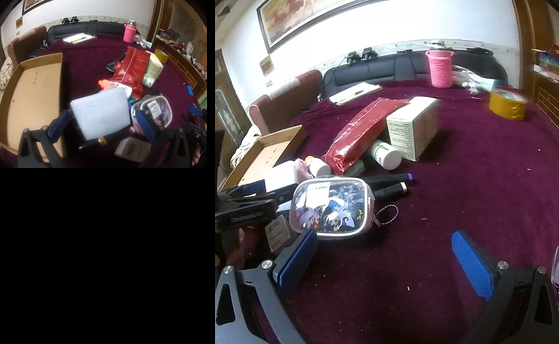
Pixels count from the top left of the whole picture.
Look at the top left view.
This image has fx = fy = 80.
From the viewpoint, point (100, 19) is farther than point (84, 152) by approximately 1.07 m.
Of point (90, 97) and point (168, 99), the one in front from the camera's view is point (90, 97).
For point (86, 45) versus point (116, 154), closer to the camera is point (116, 154).
The depth at point (102, 74) is 0.23 m.
The direct distance between point (84, 152) and point (168, 99) works out to 0.27 m.
The distance separating point (102, 74) and point (86, 45) is roughly 0.25 m.
